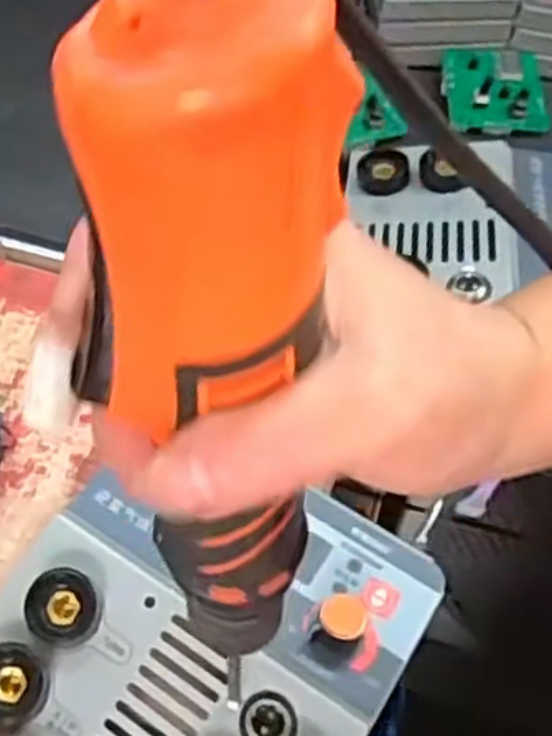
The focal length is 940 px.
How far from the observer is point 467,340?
218mm

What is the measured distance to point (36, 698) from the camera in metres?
0.381

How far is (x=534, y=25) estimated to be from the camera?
2.196 feet

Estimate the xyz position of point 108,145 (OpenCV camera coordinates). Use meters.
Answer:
(-0.027, -0.036, 0.147)

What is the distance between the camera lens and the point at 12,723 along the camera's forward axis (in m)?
0.374

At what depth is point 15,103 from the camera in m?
0.661

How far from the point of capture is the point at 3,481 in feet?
1.494

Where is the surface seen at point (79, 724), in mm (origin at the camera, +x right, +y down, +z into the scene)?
(-79, 140, 381)

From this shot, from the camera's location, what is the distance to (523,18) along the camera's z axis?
0.665 m

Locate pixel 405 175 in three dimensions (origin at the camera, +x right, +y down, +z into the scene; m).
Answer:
(0.075, -0.117, 0.571)

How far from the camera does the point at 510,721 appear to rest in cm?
102.8

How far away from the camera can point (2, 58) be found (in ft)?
2.266
